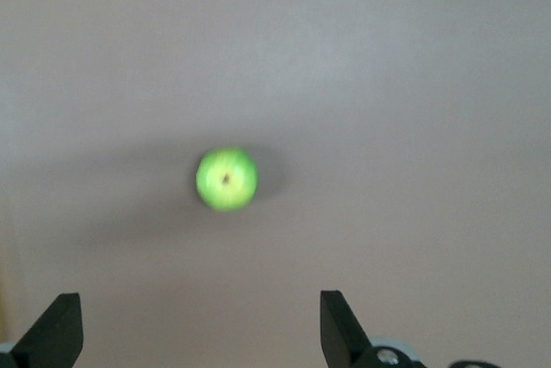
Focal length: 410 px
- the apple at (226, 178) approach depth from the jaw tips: 32.3 centimeters
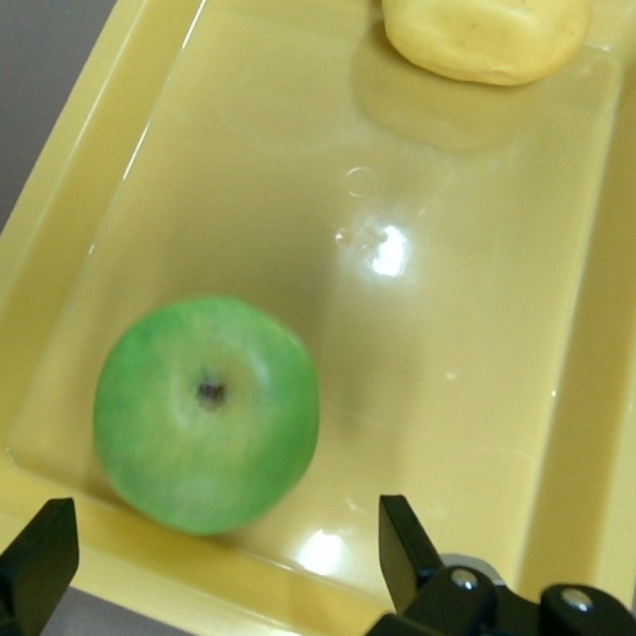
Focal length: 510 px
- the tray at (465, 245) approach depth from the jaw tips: 7.6 centimeters
